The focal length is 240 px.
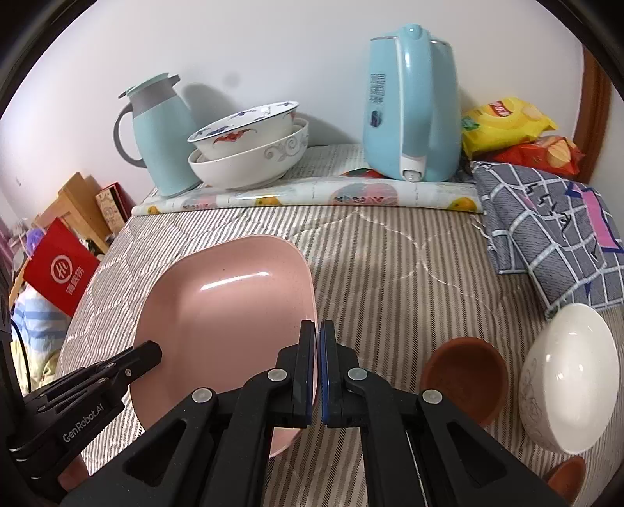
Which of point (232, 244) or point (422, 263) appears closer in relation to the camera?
point (232, 244)

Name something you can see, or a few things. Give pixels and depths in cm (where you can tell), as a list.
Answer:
- checked cloth [546,234]
- white bowl [566,374]
- rolled mat [312,195]: 28.3 cm
- brown bowl [464,374]: 14.4 cm
- blue kettle [413,109]: 17.2 cm

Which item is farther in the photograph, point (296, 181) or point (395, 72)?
point (296, 181)

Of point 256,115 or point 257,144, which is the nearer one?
point 257,144

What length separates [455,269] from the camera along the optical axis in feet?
0.697

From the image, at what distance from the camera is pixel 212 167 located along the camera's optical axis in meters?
0.271

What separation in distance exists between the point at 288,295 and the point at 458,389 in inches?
5.86

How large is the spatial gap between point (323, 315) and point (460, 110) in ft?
1.006

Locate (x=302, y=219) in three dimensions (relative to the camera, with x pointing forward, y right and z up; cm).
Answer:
(28.8, -1.8, 5.6)

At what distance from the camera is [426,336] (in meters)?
0.179

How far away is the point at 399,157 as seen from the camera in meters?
0.263

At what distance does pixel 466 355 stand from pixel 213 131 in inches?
18.34

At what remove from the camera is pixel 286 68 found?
0.309 m

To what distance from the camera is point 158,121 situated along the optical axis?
0.946 ft

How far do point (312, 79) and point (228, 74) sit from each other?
0.160 meters

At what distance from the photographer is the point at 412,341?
180mm

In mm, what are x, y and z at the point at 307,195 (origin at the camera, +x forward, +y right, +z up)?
(285, -11, 86)

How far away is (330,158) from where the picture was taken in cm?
37.6
